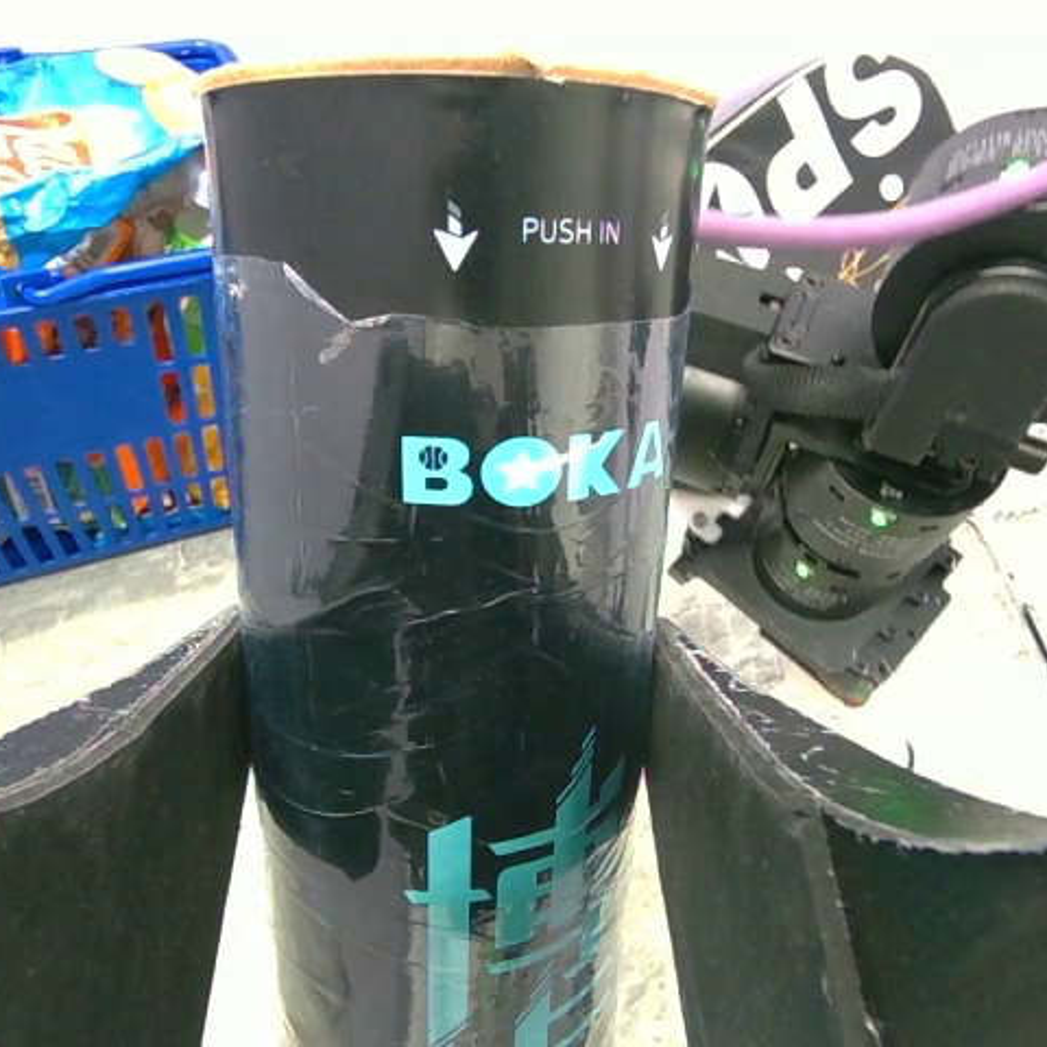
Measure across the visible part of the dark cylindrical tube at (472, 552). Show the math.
Physical span: about 5.9 cm
Endpoints: (238, 552), (662, 552)
Apparent span = 662 - 238 = 424 px
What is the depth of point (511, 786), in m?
0.113
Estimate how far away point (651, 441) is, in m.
0.113
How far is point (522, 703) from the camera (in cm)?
11.0
